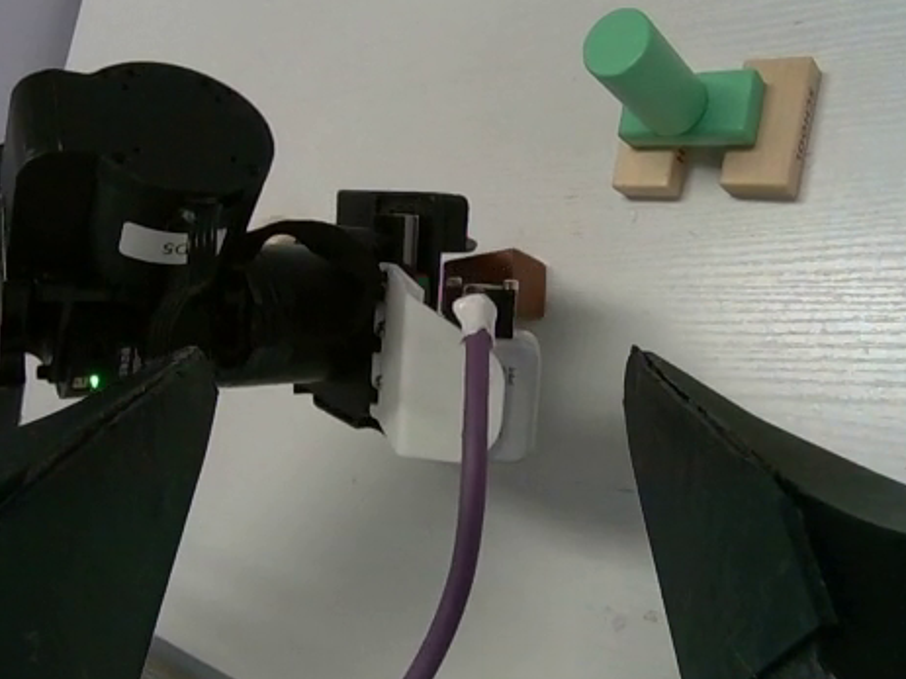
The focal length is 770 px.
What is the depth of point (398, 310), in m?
0.26
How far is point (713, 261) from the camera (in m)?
0.34
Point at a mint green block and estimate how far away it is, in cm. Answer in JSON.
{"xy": [734, 92], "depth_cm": 32.4}
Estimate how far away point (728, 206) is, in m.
0.34
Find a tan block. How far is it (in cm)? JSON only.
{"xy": [648, 173], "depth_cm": 35.7}
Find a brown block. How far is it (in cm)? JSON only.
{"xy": [766, 171], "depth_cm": 32.3}
